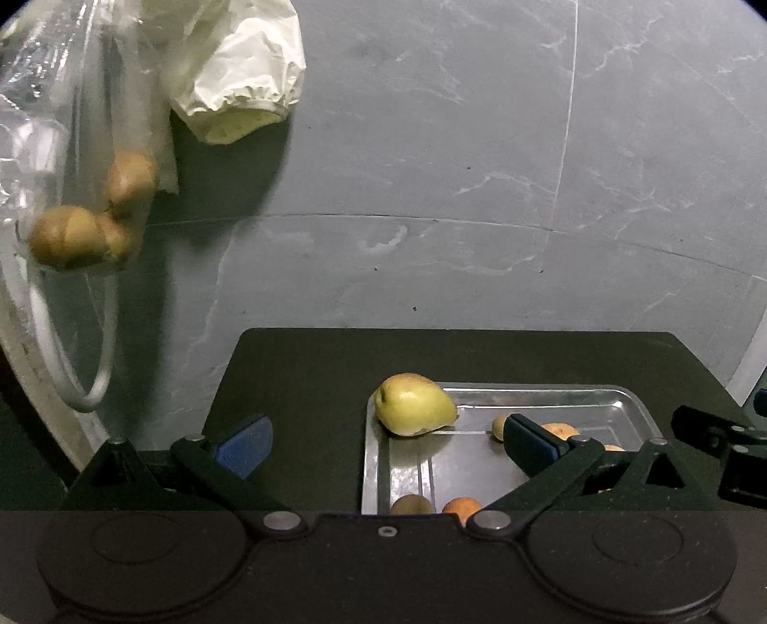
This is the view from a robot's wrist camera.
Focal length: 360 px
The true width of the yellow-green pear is 5.7 cm.
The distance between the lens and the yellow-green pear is 26.2 cm.
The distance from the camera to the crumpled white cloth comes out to 21.4 cm.
